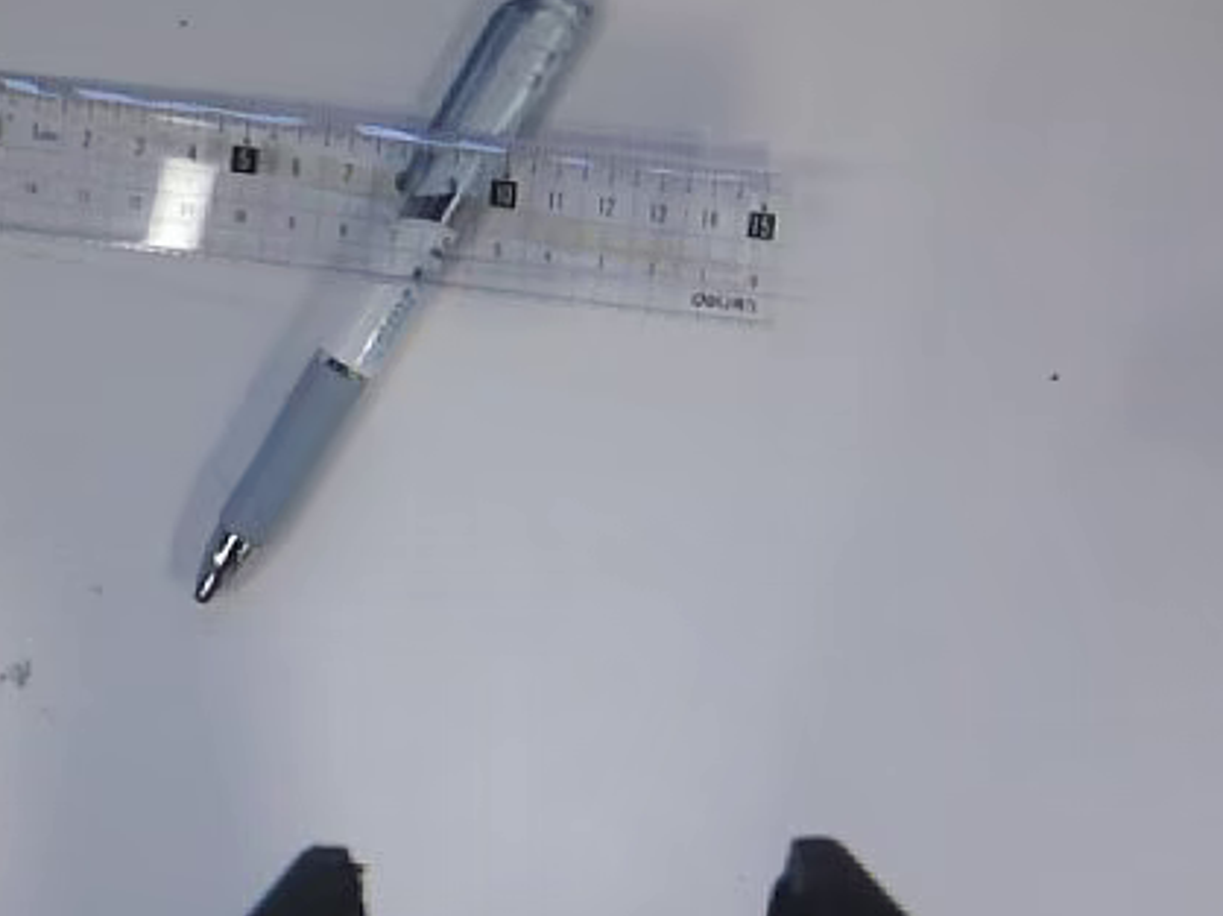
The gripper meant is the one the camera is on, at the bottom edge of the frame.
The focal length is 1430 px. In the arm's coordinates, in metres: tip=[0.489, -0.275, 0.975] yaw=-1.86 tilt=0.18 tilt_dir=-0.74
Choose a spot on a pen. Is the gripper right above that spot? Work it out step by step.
Pen: pixel (390, 294)
Spot straight below the gripper: (475, 480)
Offset right in the image: about -0.015 m
Offset up in the image: about 0.037 m
Image right, in the arm's axes = (cos(yaw), sin(yaw)) = (cos(-1.86), sin(-1.86)) = (-0.285, -0.958)
Image up, in the arm's axes = (-sin(yaw), cos(yaw)) = (0.958, -0.285)
Move = offset right * image right + offset up * image up = -0.015 * (-0.285, -0.958) + 0.037 * (0.958, -0.285) = (0.040, 0.004) m
Target = tip + move = (0.489, -0.275) + (0.040, 0.004) = (0.529, -0.271) m
Length of the move = sqrt(0.040^2 + 0.004^2) = 0.040 m
Lined up (within 0.02 m)? 0.040 >= 0.02, so no
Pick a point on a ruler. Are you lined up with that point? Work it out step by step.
Ruler: pixel (630, 229)
Spot straight below the gripper: (475, 480)
Offset right in the image: about 0.032 m
Offset up in the image: about 0.049 m
Image right, in the arm's axes = (cos(yaw), sin(yaw)) = (cos(-1.86), sin(-1.86)) = (-0.285, -0.958)
Image up, in the arm's axes = (-sin(yaw), cos(yaw)) = (0.958, -0.285)
Move = offset right * image right + offset up * image up = 0.032 * (-0.285, -0.958) + 0.049 * (0.958, -0.285) = (0.038, -0.045) m
Target = tip + move = (0.489, -0.275) + (0.038, -0.045) = (0.527, -0.320) m
Length of the move = sqrt(0.038^2 + (-0.045)^2) = 0.059 m
Lined up (within 0.02 m)? 0.059 >= 0.02, so no
